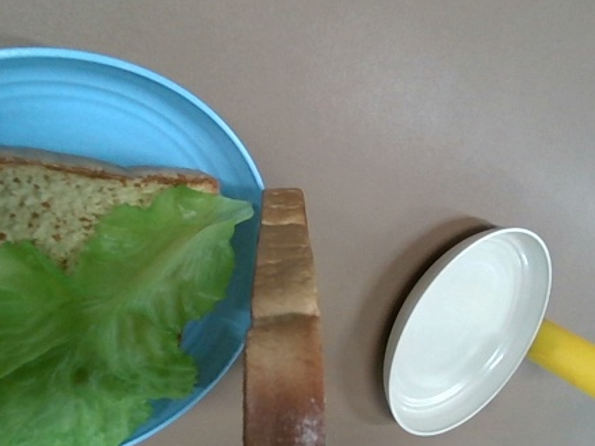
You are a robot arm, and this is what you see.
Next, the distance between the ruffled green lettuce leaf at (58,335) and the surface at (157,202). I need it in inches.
2.9 in
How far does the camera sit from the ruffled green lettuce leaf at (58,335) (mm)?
232 mm
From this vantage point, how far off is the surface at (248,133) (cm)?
28.4 cm
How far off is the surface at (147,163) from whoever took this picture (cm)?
25.2 cm
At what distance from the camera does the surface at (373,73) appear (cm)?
31.4 cm
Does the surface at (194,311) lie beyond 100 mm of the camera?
yes
